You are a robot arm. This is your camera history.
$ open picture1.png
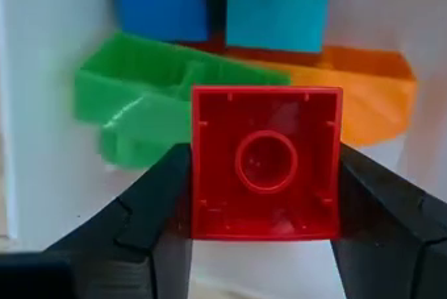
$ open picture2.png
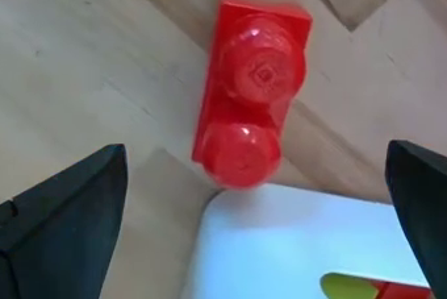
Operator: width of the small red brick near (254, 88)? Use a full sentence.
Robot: The width of the small red brick near (254, 88) is 3.0 cm.
